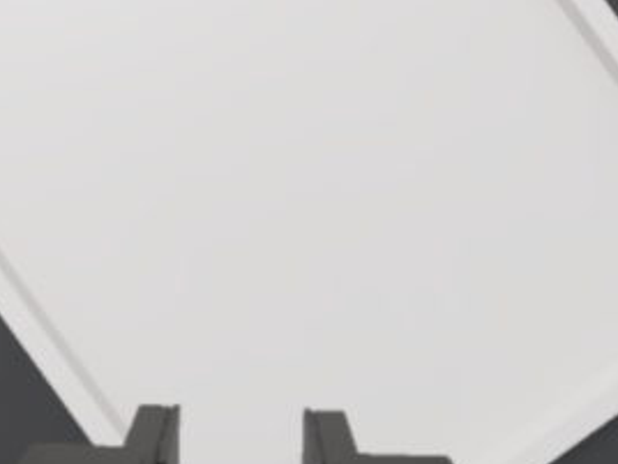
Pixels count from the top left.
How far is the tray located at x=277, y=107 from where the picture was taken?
Looks like 18.3 centimetres.
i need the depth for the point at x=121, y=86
Looks like 17.7 centimetres.
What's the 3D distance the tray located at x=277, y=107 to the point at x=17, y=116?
It comes to 8.1 centimetres.
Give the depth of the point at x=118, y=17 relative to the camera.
The depth is 17.3 centimetres.
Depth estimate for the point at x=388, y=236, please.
Maybe 19.3 centimetres.
